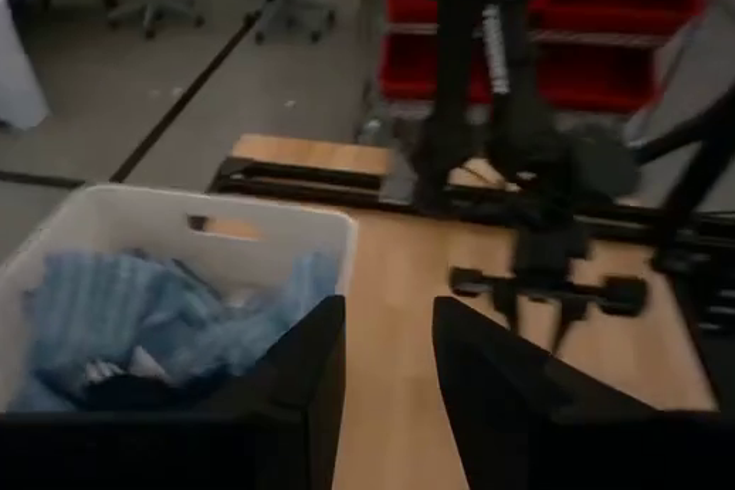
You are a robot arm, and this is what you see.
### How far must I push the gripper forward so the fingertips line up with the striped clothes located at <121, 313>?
25.5 cm

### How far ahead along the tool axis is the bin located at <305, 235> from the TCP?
32.3 cm

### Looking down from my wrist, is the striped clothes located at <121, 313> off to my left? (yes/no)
Yes

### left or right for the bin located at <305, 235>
Left

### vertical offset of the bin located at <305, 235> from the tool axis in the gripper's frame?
9.3 cm down

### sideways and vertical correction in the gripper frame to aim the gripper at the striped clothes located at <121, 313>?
21.0 cm to the left, 14.1 cm down

